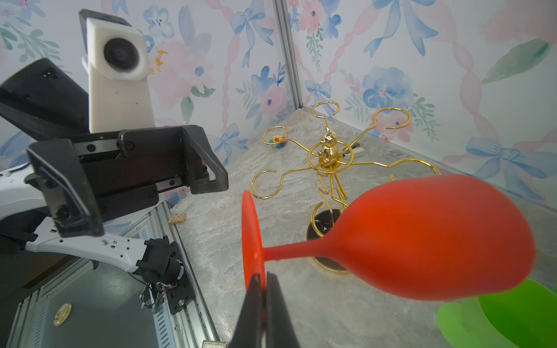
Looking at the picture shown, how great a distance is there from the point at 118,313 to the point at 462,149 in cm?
102.7

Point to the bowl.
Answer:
(516, 316)

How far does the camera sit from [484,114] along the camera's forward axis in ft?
1.416

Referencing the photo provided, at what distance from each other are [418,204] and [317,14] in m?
0.704

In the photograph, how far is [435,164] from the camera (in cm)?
55.9

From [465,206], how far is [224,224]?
1.950 ft

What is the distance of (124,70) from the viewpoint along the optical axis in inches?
5.88

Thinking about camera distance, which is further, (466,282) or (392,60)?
(392,60)

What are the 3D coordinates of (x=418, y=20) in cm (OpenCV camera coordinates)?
(34.5, -31.9, 43.1)

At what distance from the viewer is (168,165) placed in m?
0.198

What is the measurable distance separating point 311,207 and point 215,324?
14.68 inches

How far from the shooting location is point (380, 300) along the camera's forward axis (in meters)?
0.406

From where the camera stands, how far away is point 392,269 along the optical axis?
112mm

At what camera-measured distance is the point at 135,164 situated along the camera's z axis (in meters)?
0.179

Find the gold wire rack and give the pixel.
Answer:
[329, 154]

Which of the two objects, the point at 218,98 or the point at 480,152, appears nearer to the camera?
the point at 480,152

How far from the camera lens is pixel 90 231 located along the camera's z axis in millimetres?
103

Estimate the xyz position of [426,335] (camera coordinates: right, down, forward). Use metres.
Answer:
(0.298, 0.277, 0.355)

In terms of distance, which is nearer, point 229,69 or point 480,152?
point 480,152
